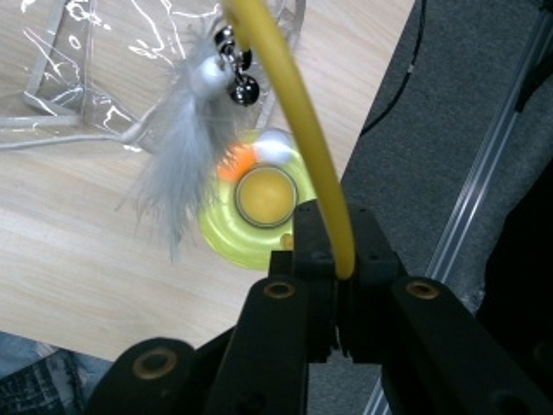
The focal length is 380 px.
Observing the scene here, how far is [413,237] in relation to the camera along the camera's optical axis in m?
1.216

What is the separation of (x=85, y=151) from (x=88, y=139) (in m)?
0.014

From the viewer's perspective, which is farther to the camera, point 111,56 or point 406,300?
point 111,56

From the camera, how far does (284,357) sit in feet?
0.183

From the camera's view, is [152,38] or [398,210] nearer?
[152,38]

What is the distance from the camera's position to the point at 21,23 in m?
0.401

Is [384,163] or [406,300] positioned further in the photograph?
[384,163]

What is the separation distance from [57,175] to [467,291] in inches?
49.85

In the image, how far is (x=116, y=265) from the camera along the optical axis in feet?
1.443

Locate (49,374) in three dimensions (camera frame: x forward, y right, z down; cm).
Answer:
(44.9, -26.4, 19.4)

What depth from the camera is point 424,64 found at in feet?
3.813

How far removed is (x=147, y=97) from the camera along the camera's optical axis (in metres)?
0.429

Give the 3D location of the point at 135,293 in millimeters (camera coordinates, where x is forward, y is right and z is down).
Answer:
(446, -163, 100)

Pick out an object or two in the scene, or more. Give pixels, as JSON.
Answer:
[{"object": "grey-white feather", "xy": [180, 156]}]

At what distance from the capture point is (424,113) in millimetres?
1180

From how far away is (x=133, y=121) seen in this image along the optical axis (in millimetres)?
429

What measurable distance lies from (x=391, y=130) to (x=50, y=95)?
38.47 inches

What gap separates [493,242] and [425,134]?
17.93 inches
